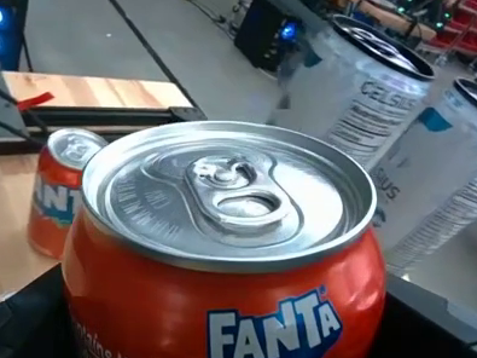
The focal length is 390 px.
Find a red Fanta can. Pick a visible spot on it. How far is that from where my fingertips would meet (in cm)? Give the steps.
Where the fingertips would meet: pixel (224, 271), depth ≈ 10.9 cm
Red Fanta can: pixel (217, 276), depth ≈ 6.3 cm
Forward = object depth − fingertip depth = 6.3 − 10.9 = -4.6 cm
Right of the fingertips ≈ -0.6 cm
Down from the fingertips ≈ -0.7 cm
Total distance = √(forward² + right² + down²) = √((-4.6)² + (-0.6)² + (-0.7)²) = 4.7 cm
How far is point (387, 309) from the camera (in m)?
0.079
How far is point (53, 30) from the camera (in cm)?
244.6
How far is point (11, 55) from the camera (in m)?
1.721
